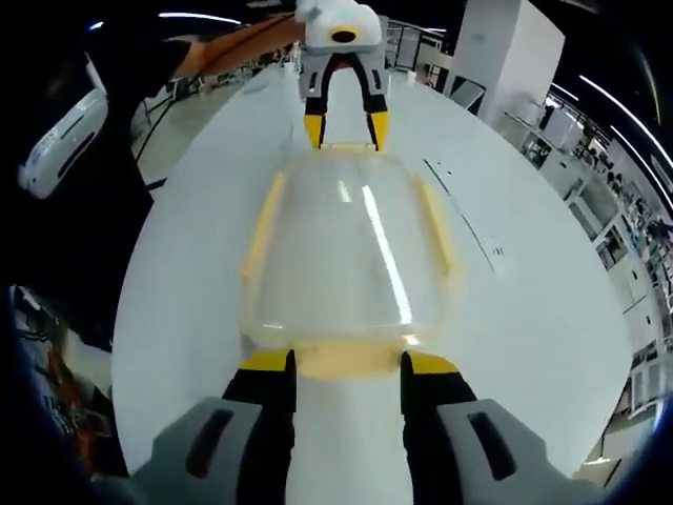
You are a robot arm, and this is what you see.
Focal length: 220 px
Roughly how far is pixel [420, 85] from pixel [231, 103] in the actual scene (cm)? 120.9 cm
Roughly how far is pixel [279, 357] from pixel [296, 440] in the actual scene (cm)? 13.4 cm
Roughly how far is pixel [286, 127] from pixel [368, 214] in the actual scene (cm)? 37.6 cm
